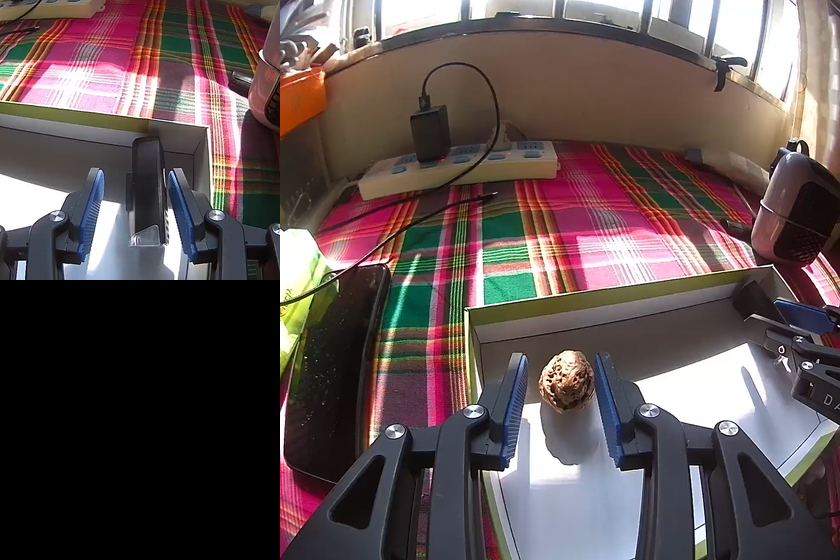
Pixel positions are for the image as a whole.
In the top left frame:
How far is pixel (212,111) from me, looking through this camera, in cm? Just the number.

18.4

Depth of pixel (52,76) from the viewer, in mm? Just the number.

202

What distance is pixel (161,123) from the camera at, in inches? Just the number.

5.2

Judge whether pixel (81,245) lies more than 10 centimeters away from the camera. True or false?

False

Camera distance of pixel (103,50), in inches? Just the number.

8.9

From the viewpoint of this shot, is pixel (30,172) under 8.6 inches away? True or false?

True

